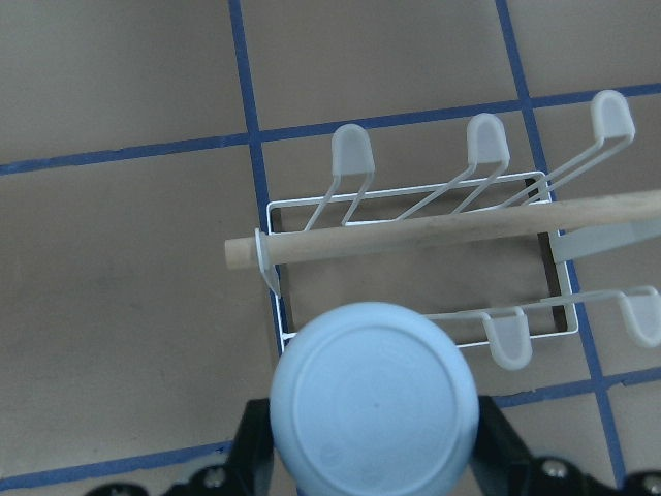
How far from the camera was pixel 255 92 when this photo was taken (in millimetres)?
405

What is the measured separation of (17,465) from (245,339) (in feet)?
0.605

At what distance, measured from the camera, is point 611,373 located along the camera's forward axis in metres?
0.375

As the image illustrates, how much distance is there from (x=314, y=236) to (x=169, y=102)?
0.260 m

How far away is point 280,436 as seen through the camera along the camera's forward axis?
13.3 centimetres

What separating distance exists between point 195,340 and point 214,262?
0.061 metres

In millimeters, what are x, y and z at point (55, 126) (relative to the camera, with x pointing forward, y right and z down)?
(391, -227, -99)

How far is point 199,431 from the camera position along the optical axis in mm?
354

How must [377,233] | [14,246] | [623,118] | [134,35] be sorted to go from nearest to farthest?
[377,233] → [623,118] → [14,246] → [134,35]

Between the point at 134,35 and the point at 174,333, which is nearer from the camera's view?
the point at 174,333

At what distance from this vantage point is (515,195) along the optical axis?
0.381m

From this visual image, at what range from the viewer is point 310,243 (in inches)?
8.01

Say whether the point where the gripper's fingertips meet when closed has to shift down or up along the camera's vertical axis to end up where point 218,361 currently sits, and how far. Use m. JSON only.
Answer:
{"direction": "down", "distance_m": 0.028}

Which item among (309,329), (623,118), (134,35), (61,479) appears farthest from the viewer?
(134,35)

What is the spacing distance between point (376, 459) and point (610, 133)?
0.204 meters

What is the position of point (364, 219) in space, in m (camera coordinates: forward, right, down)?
(0.387, 0.025, -0.023)

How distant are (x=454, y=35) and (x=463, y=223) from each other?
0.282 m

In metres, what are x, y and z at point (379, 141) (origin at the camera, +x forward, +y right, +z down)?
(0.402, 0.039, -0.090)

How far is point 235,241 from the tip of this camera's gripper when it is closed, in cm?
9.2

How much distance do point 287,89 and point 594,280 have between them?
11.71 inches

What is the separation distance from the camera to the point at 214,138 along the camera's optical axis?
0.396 metres

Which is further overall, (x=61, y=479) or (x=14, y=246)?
(x=14, y=246)

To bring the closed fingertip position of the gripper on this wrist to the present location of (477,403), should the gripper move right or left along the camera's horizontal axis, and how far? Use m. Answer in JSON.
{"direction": "right", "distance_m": 0.030}

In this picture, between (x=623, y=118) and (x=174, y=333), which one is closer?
(x=623, y=118)

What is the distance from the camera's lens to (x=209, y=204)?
15.18 inches

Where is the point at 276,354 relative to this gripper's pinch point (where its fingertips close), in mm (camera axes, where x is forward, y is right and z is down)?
(206, -55, 24)

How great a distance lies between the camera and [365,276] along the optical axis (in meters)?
0.380
